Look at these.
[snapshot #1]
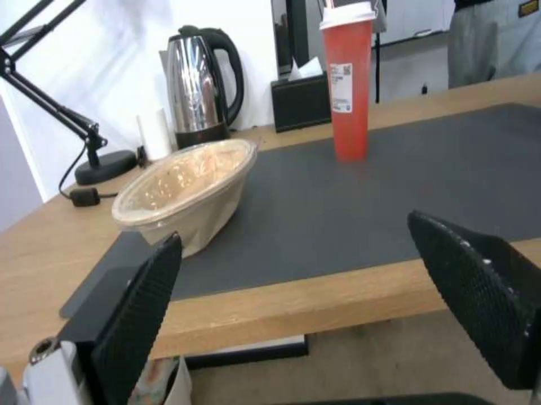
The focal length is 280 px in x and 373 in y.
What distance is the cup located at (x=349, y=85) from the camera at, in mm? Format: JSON {"value_mm": 441}
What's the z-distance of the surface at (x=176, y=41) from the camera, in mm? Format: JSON {"value_mm": 677}
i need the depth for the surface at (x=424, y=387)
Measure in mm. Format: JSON {"value_mm": 1089}
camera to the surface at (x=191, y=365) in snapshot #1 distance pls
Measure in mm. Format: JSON {"value_mm": 1268}
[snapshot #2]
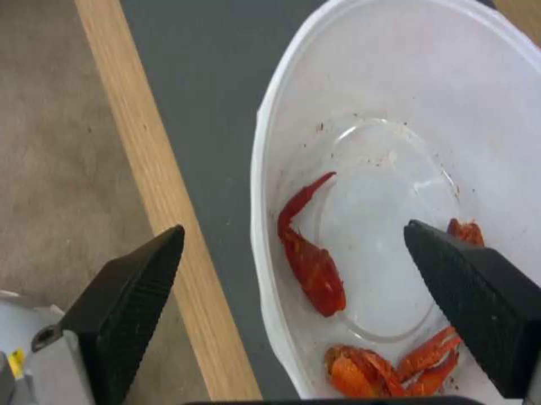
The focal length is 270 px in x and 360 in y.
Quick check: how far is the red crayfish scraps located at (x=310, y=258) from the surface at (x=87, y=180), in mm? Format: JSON {"value_mm": 1008}
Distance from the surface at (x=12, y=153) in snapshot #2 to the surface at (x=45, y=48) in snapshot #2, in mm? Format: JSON {"value_mm": 321}
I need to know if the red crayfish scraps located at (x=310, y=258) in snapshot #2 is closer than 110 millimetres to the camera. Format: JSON {"value": false}
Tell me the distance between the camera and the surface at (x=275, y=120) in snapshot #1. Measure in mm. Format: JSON {"value_mm": 736}
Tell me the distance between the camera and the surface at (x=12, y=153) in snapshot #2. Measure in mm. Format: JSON {"value_mm": 917}
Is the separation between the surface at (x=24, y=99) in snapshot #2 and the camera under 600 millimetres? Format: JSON {"value": false}
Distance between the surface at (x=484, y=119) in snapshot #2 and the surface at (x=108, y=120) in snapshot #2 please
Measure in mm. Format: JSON {"value_mm": 1105}
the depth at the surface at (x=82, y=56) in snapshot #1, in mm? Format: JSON {"value_mm": 812}
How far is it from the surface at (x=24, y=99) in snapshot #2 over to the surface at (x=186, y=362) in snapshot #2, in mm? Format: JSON {"value_mm": 899}
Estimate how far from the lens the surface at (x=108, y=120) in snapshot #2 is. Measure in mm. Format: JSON {"value_mm": 993}
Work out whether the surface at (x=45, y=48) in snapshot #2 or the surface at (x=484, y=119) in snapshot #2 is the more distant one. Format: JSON {"value": "surface at (x=45, y=48) in snapshot #2"}
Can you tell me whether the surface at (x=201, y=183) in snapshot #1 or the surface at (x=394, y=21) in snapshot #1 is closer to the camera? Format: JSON {"value": "surface at (x=201, y=183) in snapshot #1"}
